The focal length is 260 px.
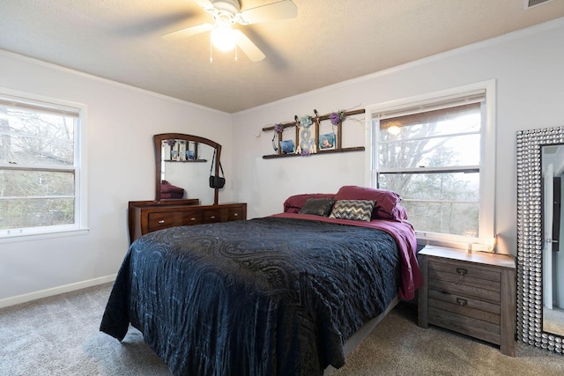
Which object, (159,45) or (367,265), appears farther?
(159,45)

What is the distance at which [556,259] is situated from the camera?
6.41 ft

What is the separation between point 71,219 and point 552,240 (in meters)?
4.62

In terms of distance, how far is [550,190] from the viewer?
1.99 meters

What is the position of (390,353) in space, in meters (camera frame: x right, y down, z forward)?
(0.77, 1.17, 1.86)

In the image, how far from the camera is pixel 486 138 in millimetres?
2371

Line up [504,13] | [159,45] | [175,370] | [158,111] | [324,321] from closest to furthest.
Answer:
[324,321] < [175,370] < [504,13] < [159,45] < [158,111]

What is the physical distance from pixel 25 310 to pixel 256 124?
11.5 ft

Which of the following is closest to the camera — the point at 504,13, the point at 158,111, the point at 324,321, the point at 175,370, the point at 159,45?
the point at 324,321

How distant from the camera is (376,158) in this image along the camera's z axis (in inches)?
123

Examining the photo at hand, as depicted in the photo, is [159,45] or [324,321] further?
[159,45]

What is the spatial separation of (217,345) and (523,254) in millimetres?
2339

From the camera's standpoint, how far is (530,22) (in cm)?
210

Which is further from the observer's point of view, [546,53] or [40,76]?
[40,76]

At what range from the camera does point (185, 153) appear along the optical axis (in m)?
3.99

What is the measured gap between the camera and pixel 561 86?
205 centimetres

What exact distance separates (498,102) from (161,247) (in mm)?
2962

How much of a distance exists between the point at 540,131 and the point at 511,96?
0.41 m

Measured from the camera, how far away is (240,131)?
4.57 m

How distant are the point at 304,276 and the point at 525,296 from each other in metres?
1.99

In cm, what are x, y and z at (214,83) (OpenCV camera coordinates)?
(-85, -131, 330)

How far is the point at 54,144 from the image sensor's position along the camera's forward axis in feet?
9.75

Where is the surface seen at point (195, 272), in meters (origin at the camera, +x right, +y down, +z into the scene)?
(-0.45, 0.44, 1.37)
